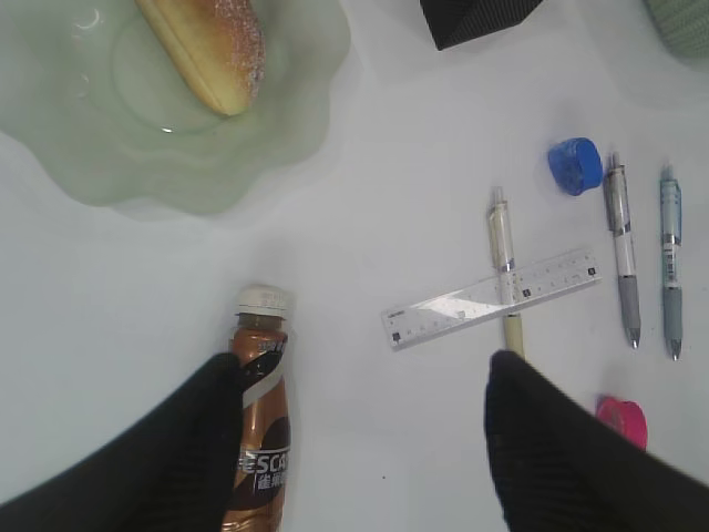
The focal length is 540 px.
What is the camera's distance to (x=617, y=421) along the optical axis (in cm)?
38.8

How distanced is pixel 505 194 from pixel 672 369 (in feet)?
0.618

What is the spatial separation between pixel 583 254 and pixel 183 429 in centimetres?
38.5

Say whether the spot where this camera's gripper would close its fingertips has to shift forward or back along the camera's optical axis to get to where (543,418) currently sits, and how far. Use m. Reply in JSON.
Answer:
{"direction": "back", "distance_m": 0.031}

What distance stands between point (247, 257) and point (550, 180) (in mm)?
234

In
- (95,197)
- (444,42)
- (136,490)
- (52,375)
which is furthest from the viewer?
(444,42)

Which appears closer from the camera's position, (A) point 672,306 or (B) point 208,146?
(B) point 208,146

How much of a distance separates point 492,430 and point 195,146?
0.314 meters

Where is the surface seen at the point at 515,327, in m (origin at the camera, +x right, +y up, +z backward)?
(0.116, -0.058, -0.398)

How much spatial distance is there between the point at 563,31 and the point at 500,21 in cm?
6.5

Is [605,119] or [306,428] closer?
[306,428]

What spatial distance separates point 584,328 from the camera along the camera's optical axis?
1.361 feet

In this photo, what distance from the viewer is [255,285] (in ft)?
1.250

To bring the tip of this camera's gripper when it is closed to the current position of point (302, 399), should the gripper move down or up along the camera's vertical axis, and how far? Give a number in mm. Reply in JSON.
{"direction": "down", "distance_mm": 74}

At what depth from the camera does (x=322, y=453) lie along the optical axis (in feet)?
1.251

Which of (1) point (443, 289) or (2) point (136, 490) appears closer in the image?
(2) point (136, 490)

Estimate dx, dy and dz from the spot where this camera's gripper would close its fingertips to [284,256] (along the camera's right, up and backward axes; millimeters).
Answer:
(-53, 25, -264)

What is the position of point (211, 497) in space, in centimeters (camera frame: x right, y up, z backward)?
(-2.6, -4.5, -9.8)

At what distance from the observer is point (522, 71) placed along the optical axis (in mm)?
419

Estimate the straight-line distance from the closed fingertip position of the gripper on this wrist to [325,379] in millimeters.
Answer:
272

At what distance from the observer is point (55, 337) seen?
14.17 inches

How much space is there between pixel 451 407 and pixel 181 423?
33.6 cm

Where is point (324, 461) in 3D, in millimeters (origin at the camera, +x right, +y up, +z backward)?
(-22, -149, -381)

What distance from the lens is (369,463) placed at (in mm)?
386

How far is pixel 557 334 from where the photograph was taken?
411mm

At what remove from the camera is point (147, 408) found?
366 mm

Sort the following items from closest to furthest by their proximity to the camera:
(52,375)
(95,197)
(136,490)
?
(136,490), (95,197), (52,375)
